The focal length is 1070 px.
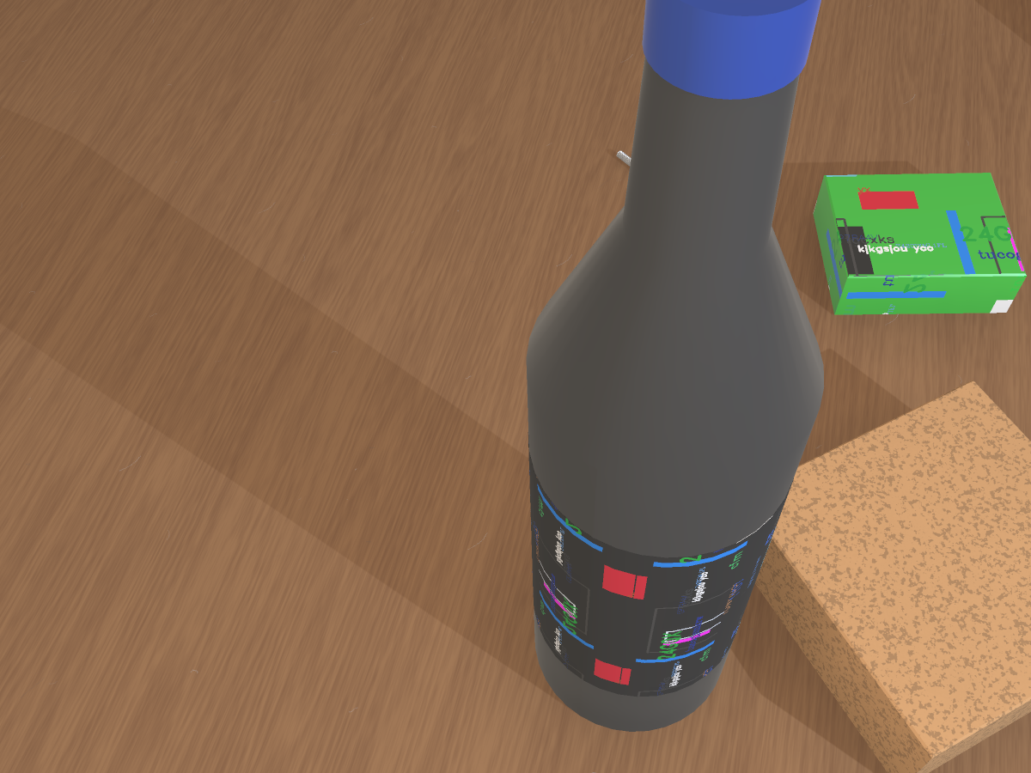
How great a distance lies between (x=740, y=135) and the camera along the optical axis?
19.5 cm

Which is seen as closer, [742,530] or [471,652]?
[742,530]

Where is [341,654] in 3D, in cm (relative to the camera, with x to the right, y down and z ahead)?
(-6.9, 10.7, 42.8)

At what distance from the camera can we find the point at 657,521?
269mm

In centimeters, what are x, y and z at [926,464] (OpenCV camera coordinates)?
(16.1, 3.1, 42.2)

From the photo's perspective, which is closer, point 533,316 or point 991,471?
point 991,471

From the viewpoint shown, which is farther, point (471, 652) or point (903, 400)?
point (903, 400)

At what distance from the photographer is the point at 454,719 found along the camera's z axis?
1.351 feet

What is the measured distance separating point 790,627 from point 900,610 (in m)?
0.05

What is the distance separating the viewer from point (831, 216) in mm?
522

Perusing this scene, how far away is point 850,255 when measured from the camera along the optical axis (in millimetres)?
503

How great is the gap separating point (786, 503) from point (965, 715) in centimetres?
9.6

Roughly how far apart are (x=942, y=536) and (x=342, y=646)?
0.24 metres

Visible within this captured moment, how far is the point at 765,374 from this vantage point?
0.798 ft

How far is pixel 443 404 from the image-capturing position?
49.5cm

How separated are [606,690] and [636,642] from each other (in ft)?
0.16

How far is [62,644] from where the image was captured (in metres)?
0.43

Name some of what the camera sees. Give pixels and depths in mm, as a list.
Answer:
- bottle (674, 378): 239 mm
